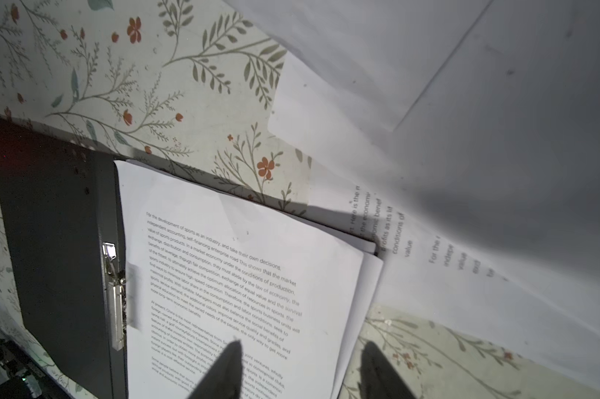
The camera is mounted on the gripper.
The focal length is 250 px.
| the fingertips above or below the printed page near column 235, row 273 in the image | below |
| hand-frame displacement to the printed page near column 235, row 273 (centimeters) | left: 4.8; down: 3.1; forward: 8.5 |
